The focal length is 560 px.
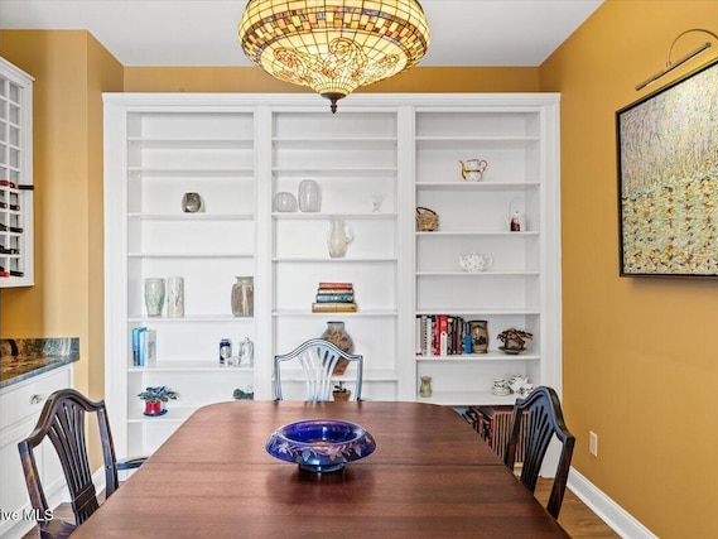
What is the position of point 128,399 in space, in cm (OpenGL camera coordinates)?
(-143, -81, -340)

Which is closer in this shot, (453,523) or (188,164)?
(453,523)

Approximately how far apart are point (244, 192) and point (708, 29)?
2.65 meters

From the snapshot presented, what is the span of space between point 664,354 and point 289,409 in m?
1.60

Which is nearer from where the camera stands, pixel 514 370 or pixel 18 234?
pixel 18 234

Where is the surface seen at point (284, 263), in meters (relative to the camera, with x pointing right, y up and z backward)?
(-0.50, 0.04, -3.73)

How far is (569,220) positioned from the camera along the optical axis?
335cm

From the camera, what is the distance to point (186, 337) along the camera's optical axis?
12.2 ft

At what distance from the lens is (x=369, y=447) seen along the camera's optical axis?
1.60m

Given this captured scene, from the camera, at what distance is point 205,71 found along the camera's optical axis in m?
3.71

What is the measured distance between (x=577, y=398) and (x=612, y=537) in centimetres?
79

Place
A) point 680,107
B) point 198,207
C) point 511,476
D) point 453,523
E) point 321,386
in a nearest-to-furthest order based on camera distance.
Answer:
point 453,523 < point 511,476 < point 680,107 < point 321,386 < point 198,207

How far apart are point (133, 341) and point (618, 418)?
2.80 metres

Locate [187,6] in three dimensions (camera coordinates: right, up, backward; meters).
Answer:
(-0.90, 1.37, -2.88)

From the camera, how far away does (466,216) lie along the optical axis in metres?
3.79

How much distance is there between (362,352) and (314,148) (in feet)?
4.60

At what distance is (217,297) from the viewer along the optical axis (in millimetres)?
3720

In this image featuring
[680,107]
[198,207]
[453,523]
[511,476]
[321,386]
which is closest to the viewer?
[453,523]

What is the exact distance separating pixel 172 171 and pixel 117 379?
1328 mm

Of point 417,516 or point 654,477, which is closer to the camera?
point 417,516

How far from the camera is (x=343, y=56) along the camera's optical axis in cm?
163

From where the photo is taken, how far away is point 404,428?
206 centimetres

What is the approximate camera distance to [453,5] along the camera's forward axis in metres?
2.94
